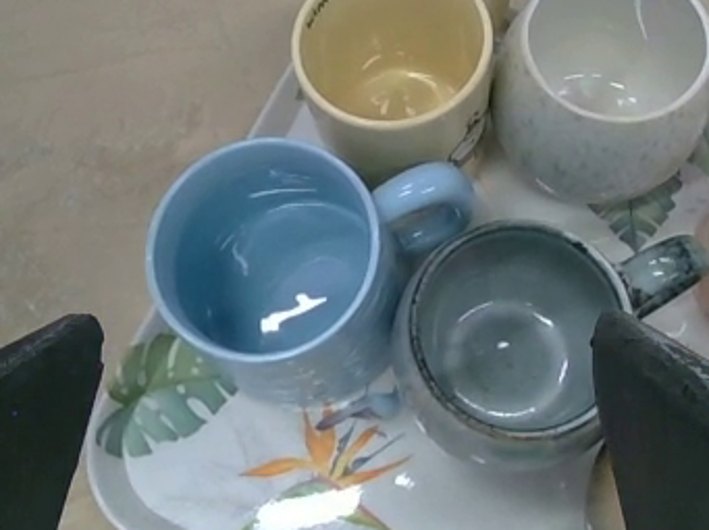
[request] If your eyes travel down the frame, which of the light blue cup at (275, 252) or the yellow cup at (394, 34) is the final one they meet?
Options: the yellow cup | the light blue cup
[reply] the light blue cup
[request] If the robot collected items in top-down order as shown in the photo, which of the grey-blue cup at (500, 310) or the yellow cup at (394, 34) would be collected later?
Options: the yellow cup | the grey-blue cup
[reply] the grey-blue cup
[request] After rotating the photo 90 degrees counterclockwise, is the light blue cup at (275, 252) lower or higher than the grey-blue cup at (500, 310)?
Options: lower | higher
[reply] lower
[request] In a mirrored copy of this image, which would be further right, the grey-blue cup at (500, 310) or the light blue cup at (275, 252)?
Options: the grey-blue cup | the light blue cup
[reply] the light blue cup
